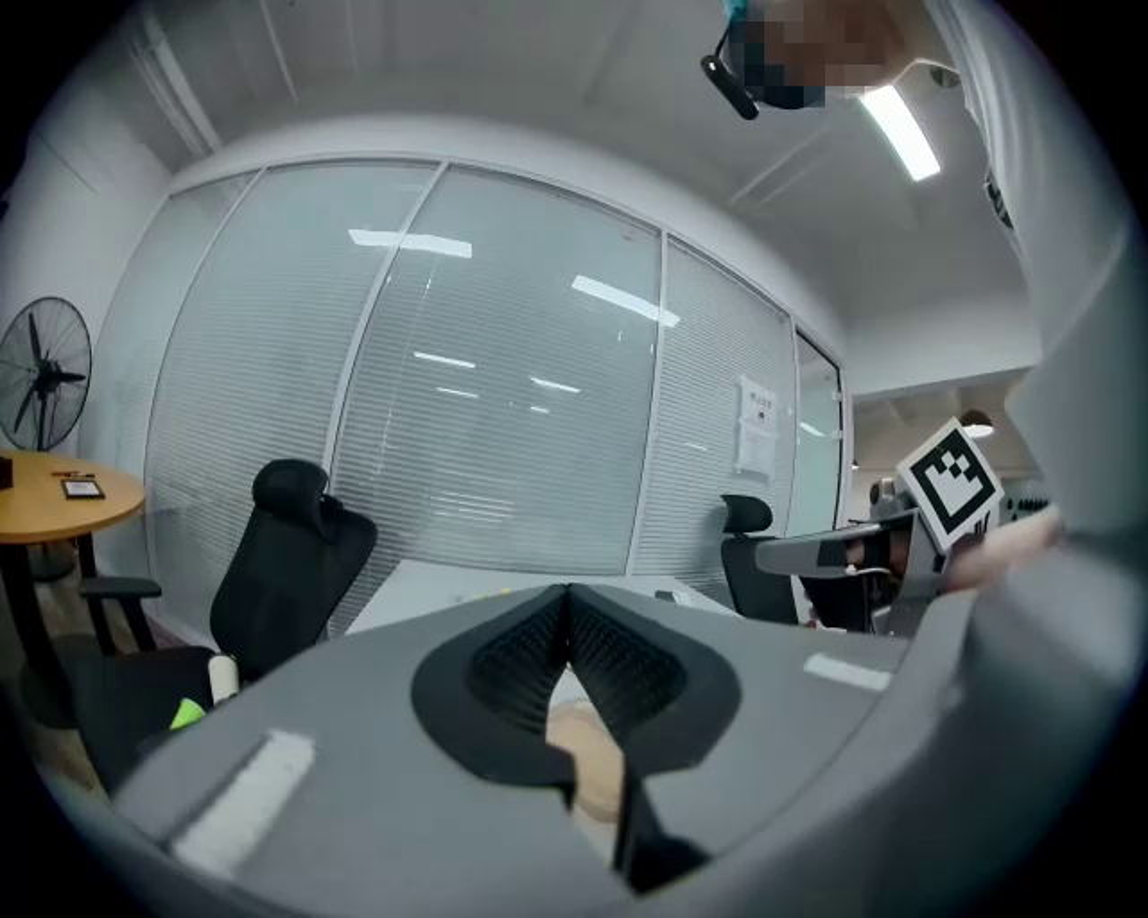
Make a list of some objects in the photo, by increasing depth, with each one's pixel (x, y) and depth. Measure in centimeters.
- black office chair: [761, 596]; 88.2 cm
- white paper notice: [756, 447]; 126.4 cm
- white paper notice: [757, 407]; 128.2 cm

